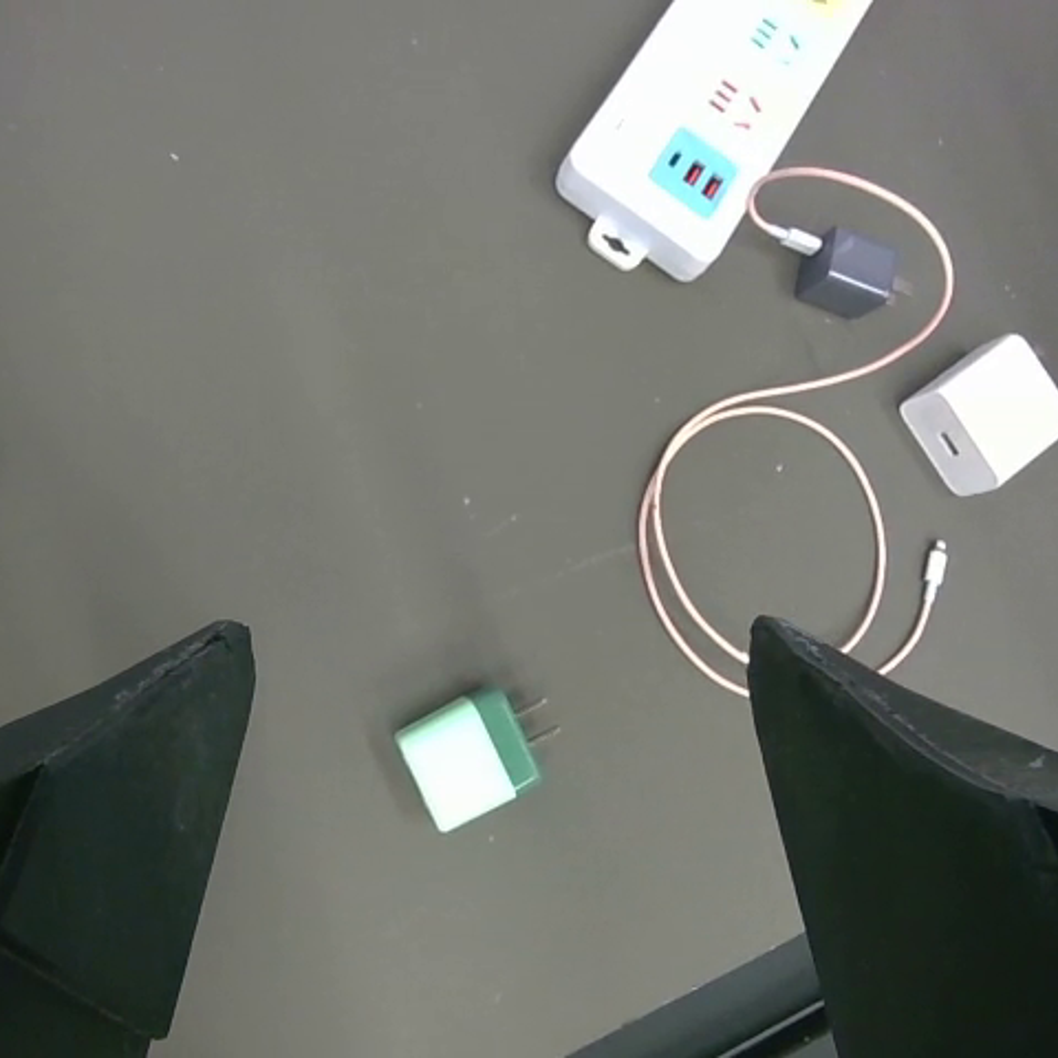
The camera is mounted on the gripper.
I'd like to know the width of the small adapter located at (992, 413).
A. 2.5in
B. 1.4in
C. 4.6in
A

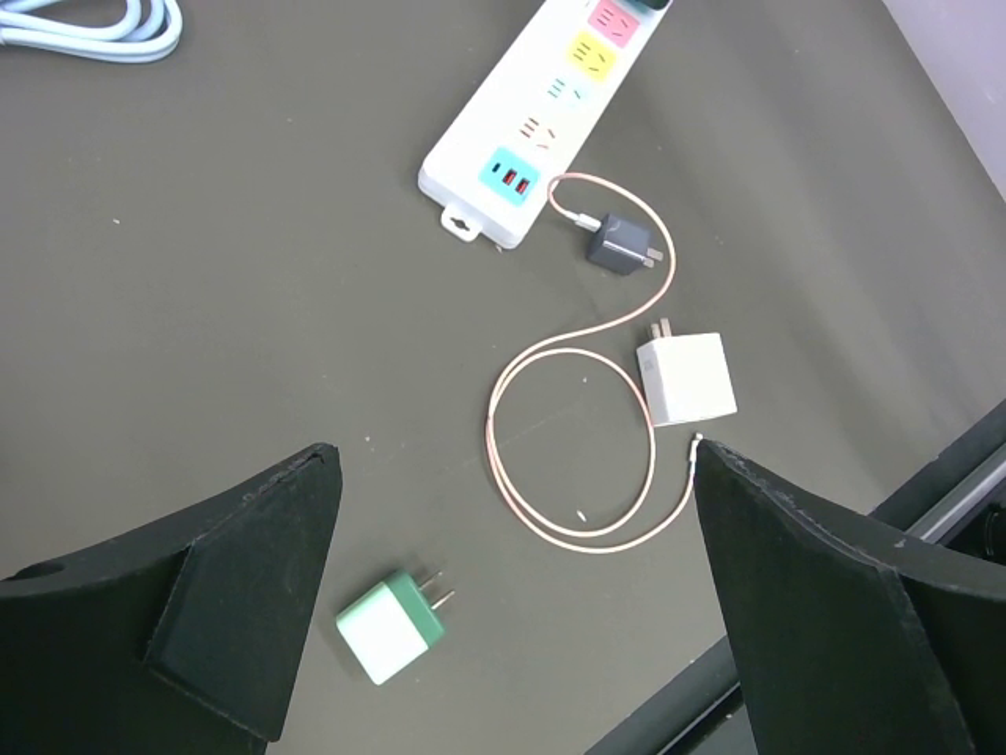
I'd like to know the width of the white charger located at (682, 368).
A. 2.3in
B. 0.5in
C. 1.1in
A

